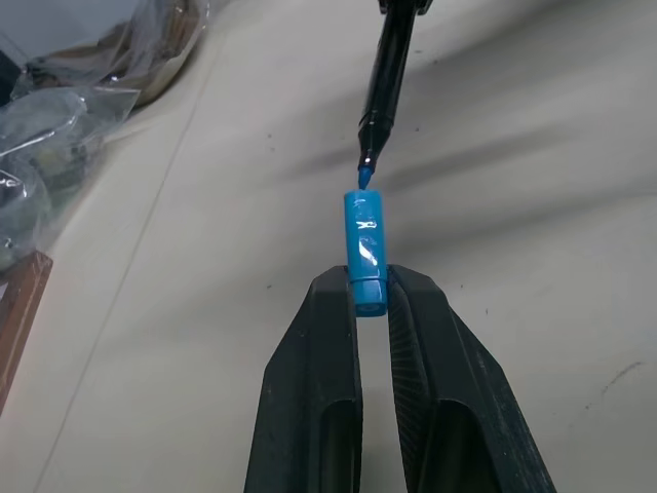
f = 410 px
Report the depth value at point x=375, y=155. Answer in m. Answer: 0.131 m.
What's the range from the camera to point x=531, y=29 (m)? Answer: 0.227 m.
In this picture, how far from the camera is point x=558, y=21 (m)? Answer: 0.220 m.
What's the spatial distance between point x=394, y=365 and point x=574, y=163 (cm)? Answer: 13.0 cm.
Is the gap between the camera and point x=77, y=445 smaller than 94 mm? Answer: No.
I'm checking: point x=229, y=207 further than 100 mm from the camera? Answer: Yes.
